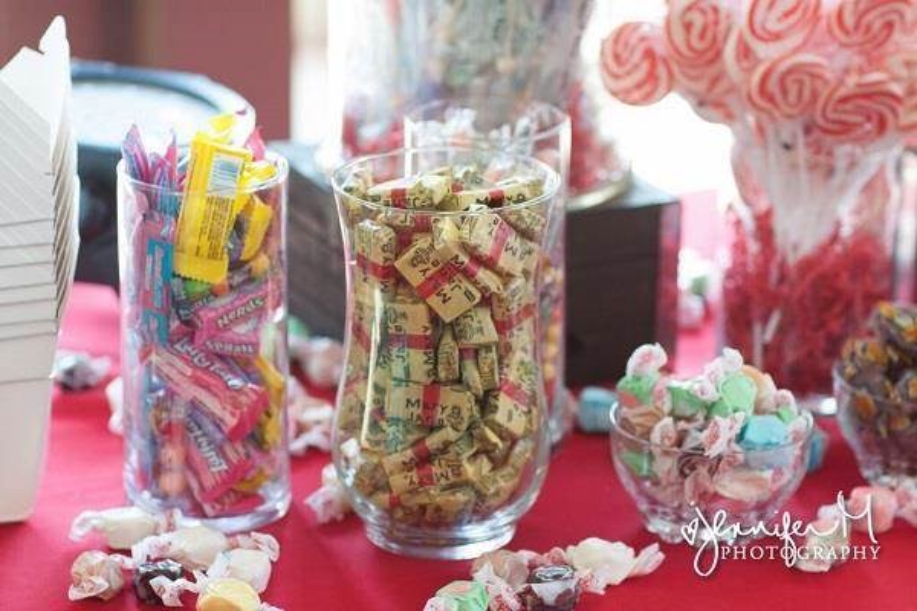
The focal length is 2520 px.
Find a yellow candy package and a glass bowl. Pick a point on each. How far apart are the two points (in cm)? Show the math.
Yellow candy package: pixel (210, 208), depth ≈ 143.1 cm
Glass bowl: pixel (708, 484), depth ≈ 145.4 cm
Gap across the image ≈ 32.6 cm
Depth gap = 145.4 - 143.1 = 2.3 cm
Total distance = sqrt(gap across the image^2 + depth gap^2) = sqrt(32.6^2 + 2.3^2) = 32.7 cm
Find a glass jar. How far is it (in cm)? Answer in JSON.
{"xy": [442, 345], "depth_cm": 141.4}
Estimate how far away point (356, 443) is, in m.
1.46
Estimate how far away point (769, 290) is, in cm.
166.7
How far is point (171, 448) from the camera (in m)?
1.49
